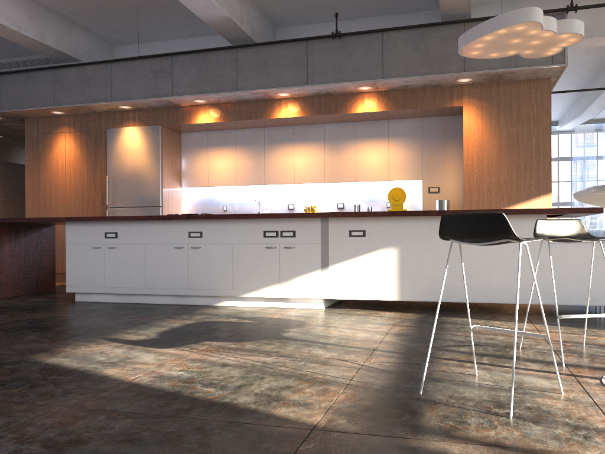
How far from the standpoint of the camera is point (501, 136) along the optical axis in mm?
6753

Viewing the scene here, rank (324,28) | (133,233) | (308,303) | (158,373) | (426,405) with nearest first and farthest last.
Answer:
(426,405) → (158,373) → (308,303) → (133,233) → (324,28)

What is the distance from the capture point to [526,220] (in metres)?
4.71

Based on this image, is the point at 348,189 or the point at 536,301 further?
the point at 348,189

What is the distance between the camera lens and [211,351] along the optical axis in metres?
3.33

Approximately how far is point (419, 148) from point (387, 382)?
5470 millimetres

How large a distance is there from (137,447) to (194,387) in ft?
2.37

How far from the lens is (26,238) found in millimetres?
6745

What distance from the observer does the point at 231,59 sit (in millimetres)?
7190

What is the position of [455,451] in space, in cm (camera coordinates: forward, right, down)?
(176, 44, 72)

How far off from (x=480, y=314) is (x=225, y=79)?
4.69m

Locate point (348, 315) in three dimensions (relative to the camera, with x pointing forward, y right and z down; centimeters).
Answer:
(478, 22, 71)

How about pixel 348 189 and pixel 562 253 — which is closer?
pixel 562 253

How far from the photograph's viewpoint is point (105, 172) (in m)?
8.28

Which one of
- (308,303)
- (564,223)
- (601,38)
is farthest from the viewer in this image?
(601,38)

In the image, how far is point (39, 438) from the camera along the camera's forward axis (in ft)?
6.22

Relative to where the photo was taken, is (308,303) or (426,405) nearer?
(426,405)

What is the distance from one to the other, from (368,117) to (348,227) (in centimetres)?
295

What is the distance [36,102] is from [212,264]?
186 inches

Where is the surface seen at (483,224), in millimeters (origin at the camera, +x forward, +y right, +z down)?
(2244, 681, -60)

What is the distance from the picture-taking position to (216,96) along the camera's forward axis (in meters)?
7.37

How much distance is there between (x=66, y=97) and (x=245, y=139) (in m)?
2.72

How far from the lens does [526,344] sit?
349 centimetres
